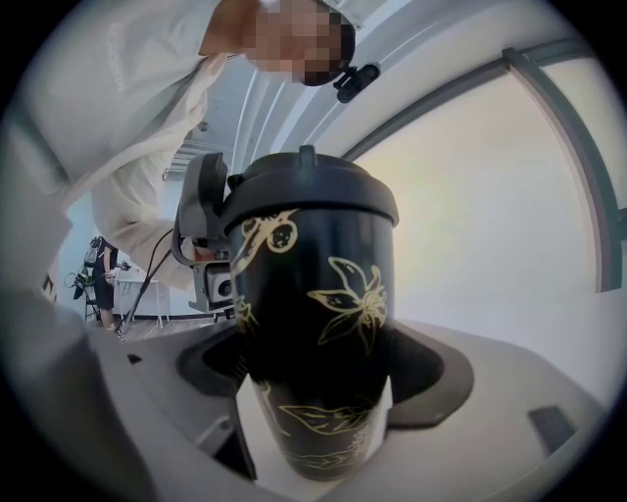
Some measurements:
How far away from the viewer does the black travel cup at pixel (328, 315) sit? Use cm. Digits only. 6.6
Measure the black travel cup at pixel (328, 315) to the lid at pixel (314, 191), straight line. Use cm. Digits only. 5.8
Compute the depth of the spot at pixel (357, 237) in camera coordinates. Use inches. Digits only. 2.8
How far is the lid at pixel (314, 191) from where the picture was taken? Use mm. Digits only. 66
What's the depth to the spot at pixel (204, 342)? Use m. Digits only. 0.067
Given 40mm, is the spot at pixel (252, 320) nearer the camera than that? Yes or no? no
